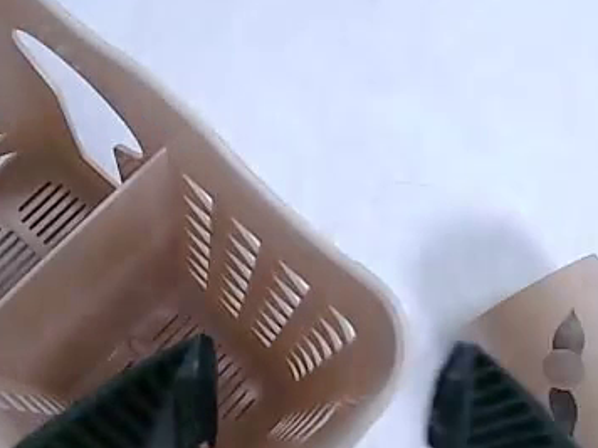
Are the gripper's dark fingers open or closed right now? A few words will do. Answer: Open, with a wide gap
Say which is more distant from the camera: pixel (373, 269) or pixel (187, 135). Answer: pixel (373, 269)
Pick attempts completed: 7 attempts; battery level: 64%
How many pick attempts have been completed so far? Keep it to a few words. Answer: 7 attempts
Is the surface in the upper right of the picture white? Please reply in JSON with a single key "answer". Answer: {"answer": "yes"}
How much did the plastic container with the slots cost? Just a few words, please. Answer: Can't tell from the photo
